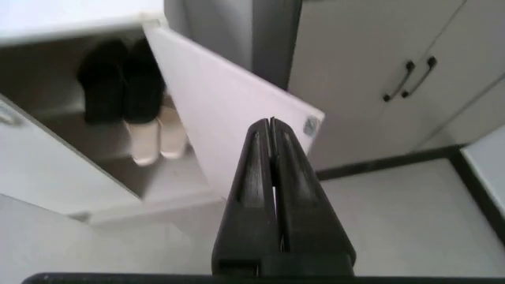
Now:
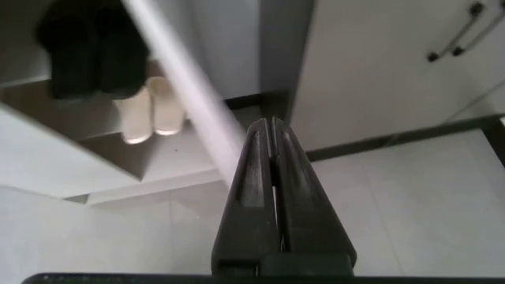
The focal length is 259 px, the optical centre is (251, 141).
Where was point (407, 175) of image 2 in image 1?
[385, 199]
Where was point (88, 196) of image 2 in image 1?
[91, 215]
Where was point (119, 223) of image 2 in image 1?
[118, 242]
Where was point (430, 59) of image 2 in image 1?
[385, 99]
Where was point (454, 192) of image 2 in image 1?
[427, 214]
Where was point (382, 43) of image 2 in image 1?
[343, 88]
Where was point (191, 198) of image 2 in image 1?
[187, 218]
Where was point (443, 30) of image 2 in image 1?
[389, 79]
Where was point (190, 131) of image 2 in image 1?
[189, 156]
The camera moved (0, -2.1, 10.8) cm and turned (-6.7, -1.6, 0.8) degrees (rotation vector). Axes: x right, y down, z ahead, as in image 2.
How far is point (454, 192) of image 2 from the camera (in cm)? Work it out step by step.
Same point in image 1: (427, 214)
Lens distortion: small
Corrected for the turn = (427, 214) rotated by (6.7, 1.6, -0.8) degrees = (434, 181)
Disparity in x = 434 - 454 = -20 px
Pixels from centre = 434 - 251 = 183 px
Depth = (focal length * move right - pixels from centre * move ahead) / disparity = (259 * 0 - 183 * 10.8) / (-20) = (0 - 1976.4) / (-20) = -1976.4 / (-20) = 98.8 cm
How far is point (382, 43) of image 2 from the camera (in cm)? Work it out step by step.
Same point in image 1: (343, 88)
Lens distortion: small
Corrected for the turn = (343, 88) rotated by (6.7, 1.6, -0.8) degrees = (353, 53)
Disparity in x = 353 - 382 = -29 px
Pixels from centre = 353 - 251 = 102 px
Depth = (focal length * move right - pixels from centre * move ahead) / disparity = (259 * 0 - 102 * 10.8) / (-29) = (0 - 1101.6) / (-29) = -1101.6 / (-29) = 38.0 cm
